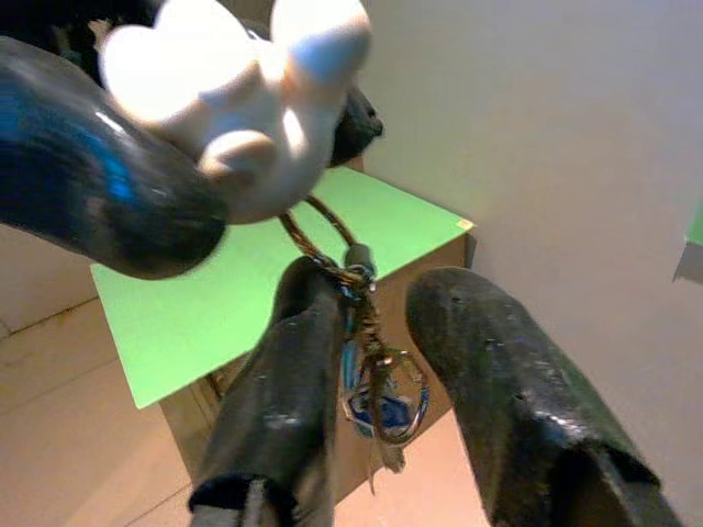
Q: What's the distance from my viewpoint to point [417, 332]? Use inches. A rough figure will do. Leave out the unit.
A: 4
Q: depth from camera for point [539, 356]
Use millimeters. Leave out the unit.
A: 65
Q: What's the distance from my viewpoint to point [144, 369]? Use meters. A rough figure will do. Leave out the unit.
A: 0.60
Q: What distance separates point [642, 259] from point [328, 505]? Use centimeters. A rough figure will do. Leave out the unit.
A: 63
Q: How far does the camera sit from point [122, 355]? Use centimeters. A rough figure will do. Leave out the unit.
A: 63
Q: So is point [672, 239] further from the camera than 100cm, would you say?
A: No.
